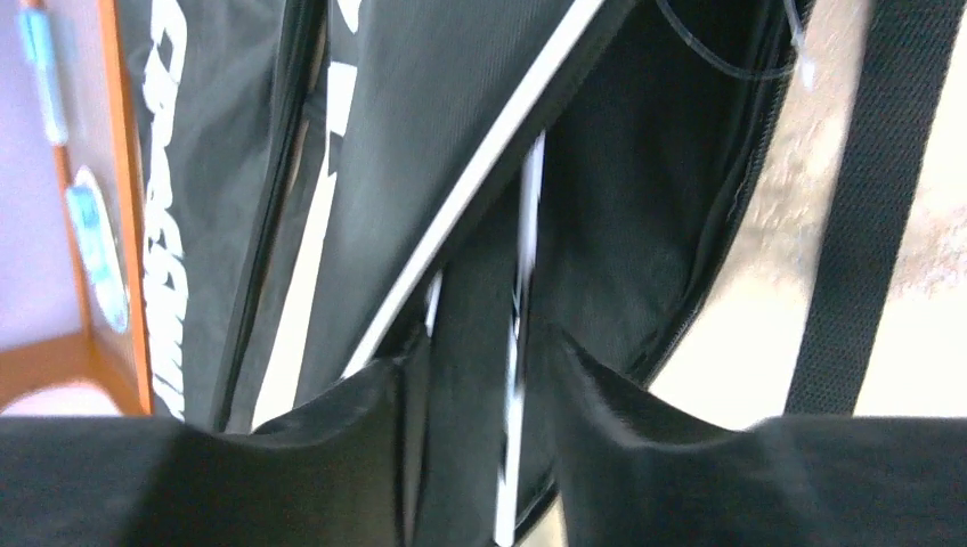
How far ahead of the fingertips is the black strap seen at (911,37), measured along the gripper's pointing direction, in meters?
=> 0.048
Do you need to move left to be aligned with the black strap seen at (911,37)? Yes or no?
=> no
